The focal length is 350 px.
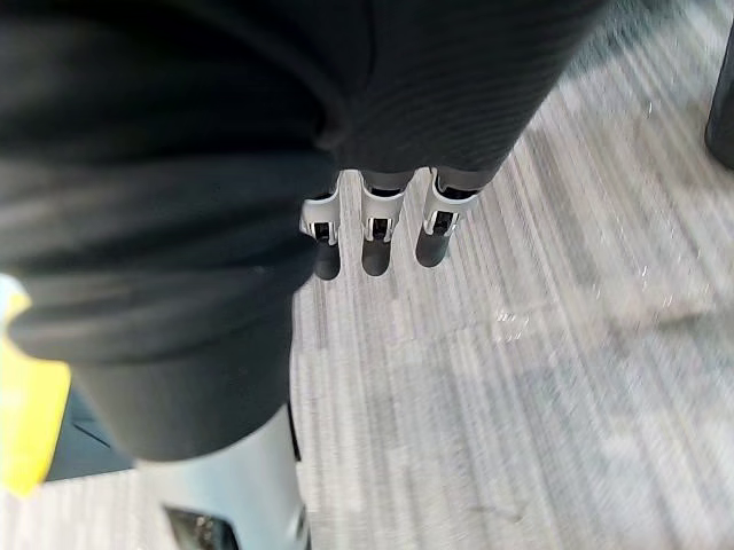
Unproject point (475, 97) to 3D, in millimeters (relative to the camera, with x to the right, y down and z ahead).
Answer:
(22, -36, 65)

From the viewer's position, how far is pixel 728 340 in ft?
1.398

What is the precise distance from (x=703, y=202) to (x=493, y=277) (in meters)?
0.294

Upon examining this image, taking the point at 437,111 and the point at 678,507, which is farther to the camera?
the point at 678,507

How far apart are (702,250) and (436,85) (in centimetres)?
60.3

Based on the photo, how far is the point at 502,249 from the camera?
0.611 meters

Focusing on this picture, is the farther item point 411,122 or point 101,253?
point 411,122

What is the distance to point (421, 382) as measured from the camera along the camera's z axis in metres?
0.636

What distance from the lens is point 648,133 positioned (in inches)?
20.82

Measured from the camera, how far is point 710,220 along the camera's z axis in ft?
1.519

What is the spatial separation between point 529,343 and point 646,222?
9.48 inches

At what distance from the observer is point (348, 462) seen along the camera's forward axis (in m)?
0.681

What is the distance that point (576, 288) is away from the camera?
534mm

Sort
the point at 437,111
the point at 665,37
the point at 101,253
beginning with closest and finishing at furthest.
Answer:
the point at 101,253 → the point at 437,111 → the point at 665,37

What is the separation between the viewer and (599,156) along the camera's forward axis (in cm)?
56.0

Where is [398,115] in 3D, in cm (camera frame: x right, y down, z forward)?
(0.8, -3.4, 6.8)

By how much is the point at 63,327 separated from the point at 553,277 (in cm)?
61.8

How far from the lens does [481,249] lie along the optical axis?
2.077ft

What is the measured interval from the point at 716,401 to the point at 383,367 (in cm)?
47.5

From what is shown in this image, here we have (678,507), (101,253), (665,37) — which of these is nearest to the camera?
(101,253)

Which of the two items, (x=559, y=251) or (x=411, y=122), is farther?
(x=559, y=251)

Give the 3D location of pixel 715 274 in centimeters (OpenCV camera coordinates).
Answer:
(47.0, -2.0, 44.8)

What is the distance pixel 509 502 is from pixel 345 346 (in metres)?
0.395
